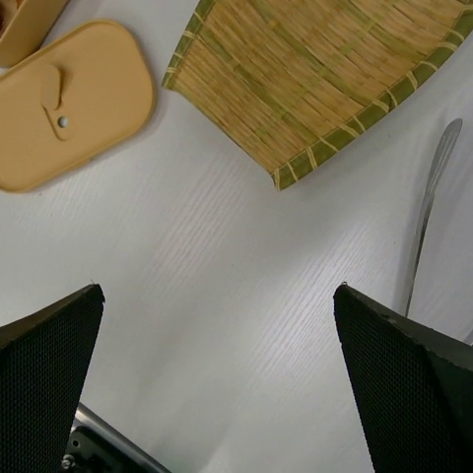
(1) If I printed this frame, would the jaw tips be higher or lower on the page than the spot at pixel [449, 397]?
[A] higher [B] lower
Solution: A
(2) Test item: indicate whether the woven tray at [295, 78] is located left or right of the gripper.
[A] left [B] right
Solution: B
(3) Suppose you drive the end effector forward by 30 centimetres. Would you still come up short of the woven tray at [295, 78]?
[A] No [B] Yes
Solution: A
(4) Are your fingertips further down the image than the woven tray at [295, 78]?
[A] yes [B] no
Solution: A
